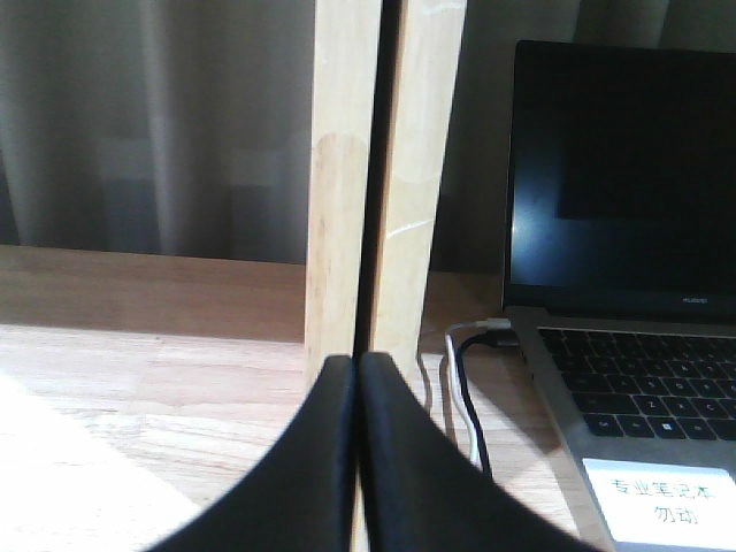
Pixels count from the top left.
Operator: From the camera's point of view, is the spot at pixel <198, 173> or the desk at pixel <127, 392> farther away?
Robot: the spot at pixel <198, 173>
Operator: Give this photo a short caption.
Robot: Laptop on a wooden surface beside wooden posts
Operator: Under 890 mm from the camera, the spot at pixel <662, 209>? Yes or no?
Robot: yes
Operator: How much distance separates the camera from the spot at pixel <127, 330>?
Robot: 398 mm
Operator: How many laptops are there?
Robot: There is one laptop.
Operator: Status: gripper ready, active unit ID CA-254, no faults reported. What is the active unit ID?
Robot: CA-254
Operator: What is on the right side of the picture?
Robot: An open laptop
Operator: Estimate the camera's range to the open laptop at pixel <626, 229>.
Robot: 446 mm
